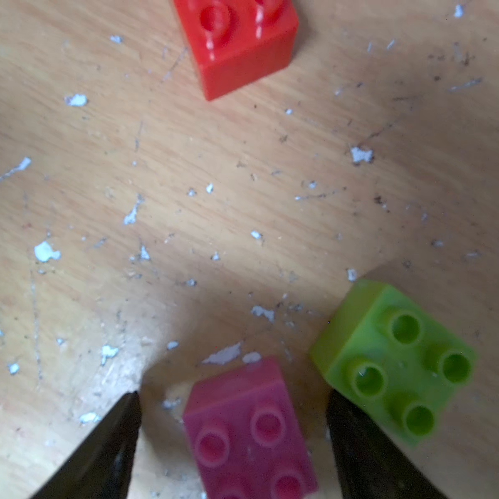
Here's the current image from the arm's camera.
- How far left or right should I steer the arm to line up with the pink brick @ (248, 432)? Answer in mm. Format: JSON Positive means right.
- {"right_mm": 6}
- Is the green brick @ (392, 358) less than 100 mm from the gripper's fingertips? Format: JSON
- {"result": true}
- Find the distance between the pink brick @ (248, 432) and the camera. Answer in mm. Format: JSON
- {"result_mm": 79}
